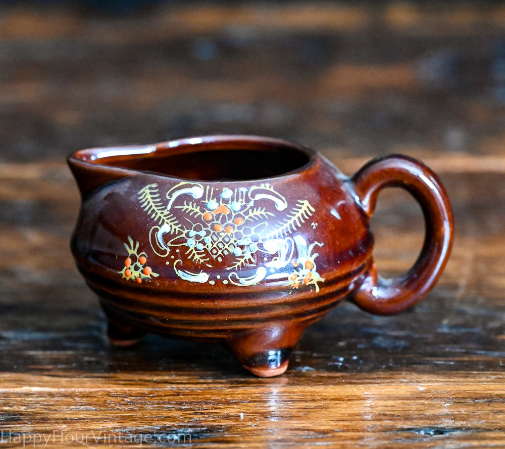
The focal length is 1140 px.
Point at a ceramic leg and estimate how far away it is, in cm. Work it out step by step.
Position in the image: (265, 348)
Endpoints: (236, 356), (299, 337)
Apparent span = sqrt((299 - 236)^2 + (356 - 337)^2) = 66 px
Actual span: about 2.0 cm
Distance from the camera = focal length * actual span / apparent span = 1140 * 2.0 / 66 = 34.5 cm
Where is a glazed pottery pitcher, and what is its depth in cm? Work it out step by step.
Position in the image: (241, 241)
Endpoints: (74, 238), (450, 244)
Apparent span = sqrt((450 - 74)^2 + (244 - 238)^2) = 376 px
Actual span: about 11.3 cm
Distance from the camera = focal length * actual span / apparent span = 1140 * 11.3 / 376 = 34.3 cm
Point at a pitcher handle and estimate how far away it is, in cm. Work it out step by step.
Position in the image: (434, 235)
Endpoints: (401, 311), (408, 158)
Apparent span = sqrt((408 - 401)^2 + (311 - 158)^2) = 153 px
Actual span: about 4.9 cm
Distance from the camera = focal length * actual span / apparent span = 1140 * 4.9 / 153 = 36.5 cm
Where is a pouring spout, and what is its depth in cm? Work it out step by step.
Position in the image: (103, 165)
Endpoints: (72, 174), (154, 149)
Apparent span = sqrt((154 - 72)^2 + (174 - 149)^2) = 86 px
Actual span: about 2.7 cm
Distance from the camera = focal length * actual span / apparent span = 1140 * 2.7 / 86 = 35.8 cm
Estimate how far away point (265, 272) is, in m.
0.333
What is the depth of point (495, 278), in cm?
43.9
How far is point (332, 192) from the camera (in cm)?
35.1
